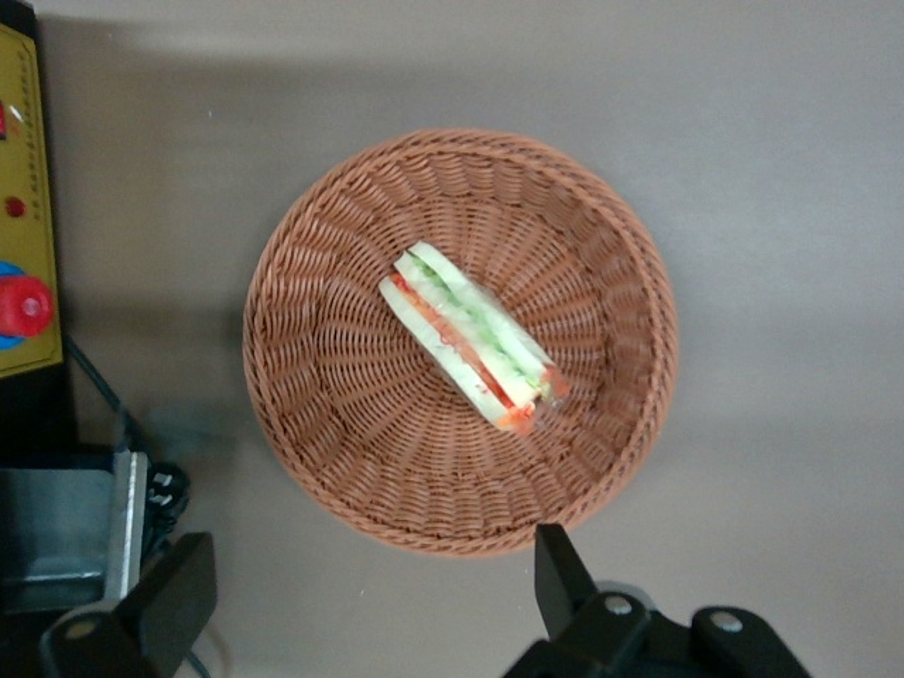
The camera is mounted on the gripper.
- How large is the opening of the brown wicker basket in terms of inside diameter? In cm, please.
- 27.6 cm.
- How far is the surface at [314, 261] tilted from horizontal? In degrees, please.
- 61 degrees.
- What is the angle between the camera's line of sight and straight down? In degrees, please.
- 9 degrees.
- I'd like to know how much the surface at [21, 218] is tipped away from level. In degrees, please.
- 88 degrees.
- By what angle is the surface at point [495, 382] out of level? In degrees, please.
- 35 degrees.
